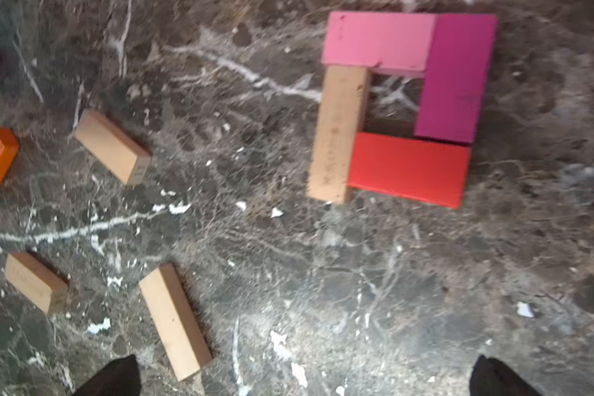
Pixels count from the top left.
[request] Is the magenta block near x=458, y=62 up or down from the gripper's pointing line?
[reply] Up
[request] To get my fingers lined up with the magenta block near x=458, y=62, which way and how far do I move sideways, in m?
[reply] Right 0.08 meters
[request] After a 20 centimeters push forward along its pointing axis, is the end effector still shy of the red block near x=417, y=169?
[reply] No
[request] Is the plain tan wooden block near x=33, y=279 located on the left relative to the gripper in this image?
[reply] Yes
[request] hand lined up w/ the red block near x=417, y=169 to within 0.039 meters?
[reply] No
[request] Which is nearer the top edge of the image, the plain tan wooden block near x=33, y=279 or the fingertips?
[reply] The plain tan wooden block near x=33, y=279
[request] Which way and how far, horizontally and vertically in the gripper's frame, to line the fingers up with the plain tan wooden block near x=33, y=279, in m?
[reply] Left 0.25 meters; down 0.14 meters
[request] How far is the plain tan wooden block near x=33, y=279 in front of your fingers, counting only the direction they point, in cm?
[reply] 18 centimeters
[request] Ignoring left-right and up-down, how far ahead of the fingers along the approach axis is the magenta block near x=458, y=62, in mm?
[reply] 122 millimeters
